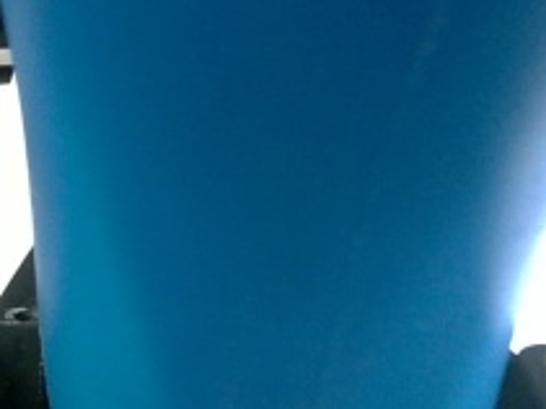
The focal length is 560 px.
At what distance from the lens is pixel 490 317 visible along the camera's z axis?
0.063 m

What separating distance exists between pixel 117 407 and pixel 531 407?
50mm

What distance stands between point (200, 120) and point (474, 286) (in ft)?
0.105

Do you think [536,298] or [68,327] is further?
[536,298]

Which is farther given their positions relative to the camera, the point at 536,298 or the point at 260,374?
the point at 536,298

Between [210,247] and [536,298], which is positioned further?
[536,298]

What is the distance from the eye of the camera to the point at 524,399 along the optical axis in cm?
7.6

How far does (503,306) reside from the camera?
63 millimetres

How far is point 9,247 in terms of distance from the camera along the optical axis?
0.884 ft

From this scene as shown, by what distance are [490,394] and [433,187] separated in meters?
0.036

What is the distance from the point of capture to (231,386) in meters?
0.057

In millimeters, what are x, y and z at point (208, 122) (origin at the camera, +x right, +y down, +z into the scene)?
(-5, -6, 43)

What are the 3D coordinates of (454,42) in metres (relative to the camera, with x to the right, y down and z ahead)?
(0.012, -0.011, 0.043)

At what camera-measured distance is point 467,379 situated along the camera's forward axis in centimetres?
6.5

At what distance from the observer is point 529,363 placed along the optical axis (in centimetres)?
7.9

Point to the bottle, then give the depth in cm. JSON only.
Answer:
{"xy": [267, 208], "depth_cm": 4.7}

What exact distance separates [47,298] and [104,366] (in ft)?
0.034

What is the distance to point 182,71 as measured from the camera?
0.042m
